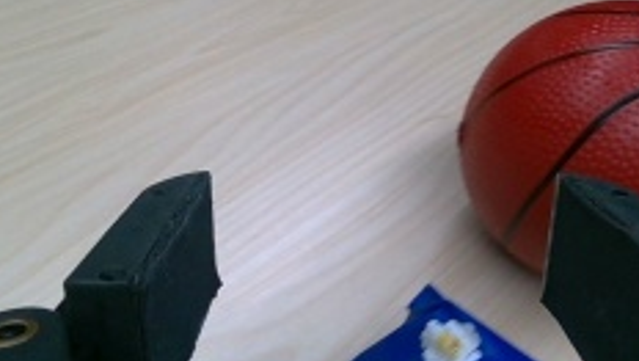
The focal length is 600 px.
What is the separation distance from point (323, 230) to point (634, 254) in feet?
0.745

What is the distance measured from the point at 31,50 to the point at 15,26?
0.030 m

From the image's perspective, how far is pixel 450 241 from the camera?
30.1 centimetres

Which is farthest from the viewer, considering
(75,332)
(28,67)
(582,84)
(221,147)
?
(28,67)

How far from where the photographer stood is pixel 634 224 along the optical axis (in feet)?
0.264

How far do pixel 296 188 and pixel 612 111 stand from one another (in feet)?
0.518

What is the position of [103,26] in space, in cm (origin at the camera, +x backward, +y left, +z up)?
(-39.5, 14.1, 10.1)

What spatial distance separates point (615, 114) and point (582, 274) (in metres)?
0.154

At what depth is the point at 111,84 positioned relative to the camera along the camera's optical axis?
359 mm

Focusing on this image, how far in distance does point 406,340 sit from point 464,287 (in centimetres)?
9.9

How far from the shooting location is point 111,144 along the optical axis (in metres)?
0.328

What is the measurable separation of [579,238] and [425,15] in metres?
0.364

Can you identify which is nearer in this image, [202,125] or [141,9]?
[202,125]

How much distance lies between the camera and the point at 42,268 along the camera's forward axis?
0.905ft

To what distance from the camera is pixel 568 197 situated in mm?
92

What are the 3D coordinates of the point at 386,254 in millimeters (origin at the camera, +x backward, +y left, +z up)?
(-293, -33, -37)

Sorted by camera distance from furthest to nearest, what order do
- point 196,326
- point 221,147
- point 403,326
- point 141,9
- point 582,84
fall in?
point 141,9
point 221,147
point 582,84
point 403,326
point 196,326

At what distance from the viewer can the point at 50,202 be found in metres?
0.300

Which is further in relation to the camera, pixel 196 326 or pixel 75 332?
pixel 196 326

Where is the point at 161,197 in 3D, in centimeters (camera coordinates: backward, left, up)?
(-9.4, 2.5, -0.3)

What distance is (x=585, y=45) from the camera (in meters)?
0.233

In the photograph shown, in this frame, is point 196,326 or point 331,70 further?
point 331,70

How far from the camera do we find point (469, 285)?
0.284 m
